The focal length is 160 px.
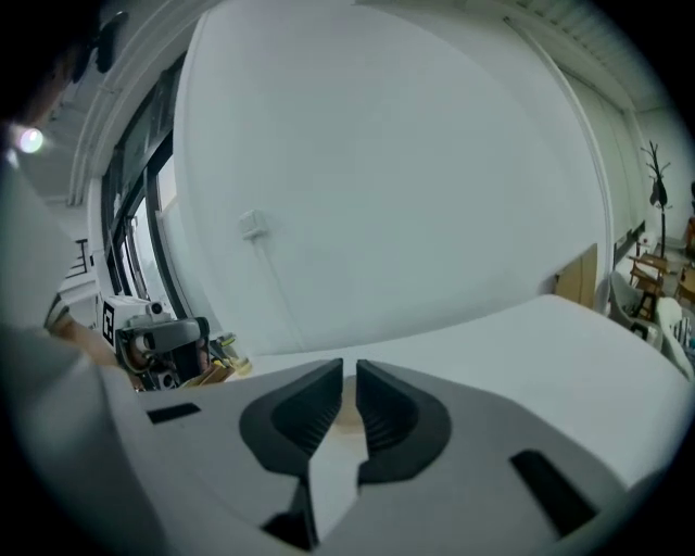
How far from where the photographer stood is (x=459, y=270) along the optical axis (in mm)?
479

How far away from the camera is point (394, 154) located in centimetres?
42.1

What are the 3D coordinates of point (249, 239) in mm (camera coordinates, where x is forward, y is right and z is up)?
(545, -376, 143)

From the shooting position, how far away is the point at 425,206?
448mm

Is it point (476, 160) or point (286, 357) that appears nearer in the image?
point (476, 160)

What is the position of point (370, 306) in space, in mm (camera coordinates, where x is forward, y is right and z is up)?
(544, 68, -97)

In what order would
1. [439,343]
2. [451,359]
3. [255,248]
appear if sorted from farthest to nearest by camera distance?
[255,248] > [439,343] > [451,359]

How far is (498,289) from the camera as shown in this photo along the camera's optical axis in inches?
18.71

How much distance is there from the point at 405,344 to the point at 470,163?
0.607 meters

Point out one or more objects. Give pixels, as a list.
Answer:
- tan dish [345, 414]

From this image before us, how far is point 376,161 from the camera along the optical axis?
17.01 inches

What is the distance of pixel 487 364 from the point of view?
0.850 ft

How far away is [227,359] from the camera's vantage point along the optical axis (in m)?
0.507

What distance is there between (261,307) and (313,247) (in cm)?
33.7

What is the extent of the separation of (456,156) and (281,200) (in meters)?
0.588

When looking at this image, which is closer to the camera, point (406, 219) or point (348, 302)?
point (406, 219)

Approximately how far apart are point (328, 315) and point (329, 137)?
1.973 feet

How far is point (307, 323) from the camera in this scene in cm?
59.5
